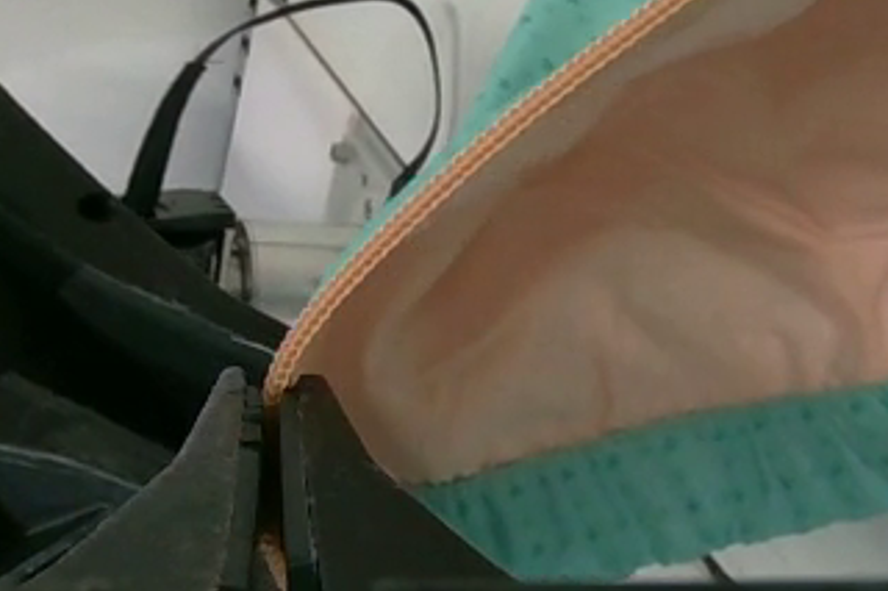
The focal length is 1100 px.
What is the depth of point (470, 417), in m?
0.186
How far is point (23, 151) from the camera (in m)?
0.216
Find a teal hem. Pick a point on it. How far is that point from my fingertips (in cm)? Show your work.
Where the fingertips would meet: at (273, 398), depth ≈ 14.9 cm
Teal hem: at (659, 495), depth ≈ 19.2 cm
Ahead = object depth - fingertip depth = 19.2 - 14.9 = 4.3 cm
Right of the fingertips ≈ 6.7 cm
Down from the fingertips ≈ 2.4 cm
Straight-line distance = sqrt(ahead^2 + right^2 + down^2) = sqrt(4.3^2 + 6.7^2 + 2.4^2) = 8.3 cm
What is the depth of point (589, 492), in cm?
19.0
